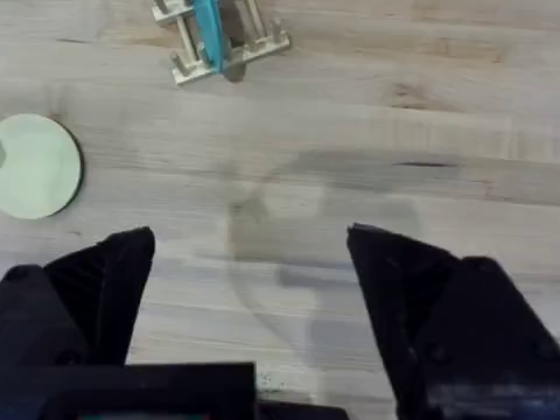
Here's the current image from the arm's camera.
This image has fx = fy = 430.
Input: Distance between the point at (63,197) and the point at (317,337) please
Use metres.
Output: About 0.321 m.
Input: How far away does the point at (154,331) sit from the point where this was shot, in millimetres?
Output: About 470 mm from the camera.
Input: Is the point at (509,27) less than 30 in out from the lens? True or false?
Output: True.
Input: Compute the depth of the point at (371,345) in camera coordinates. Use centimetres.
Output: Roughly 47.9 cm from the viewpoint.
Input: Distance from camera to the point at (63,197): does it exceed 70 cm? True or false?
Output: False.
